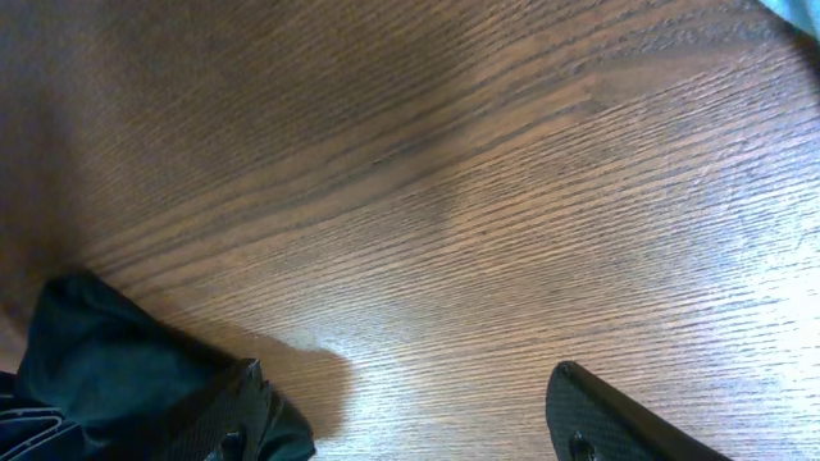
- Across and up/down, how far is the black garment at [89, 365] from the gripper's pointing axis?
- 180 mm left and 96 mm down
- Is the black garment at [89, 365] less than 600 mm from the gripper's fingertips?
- yes
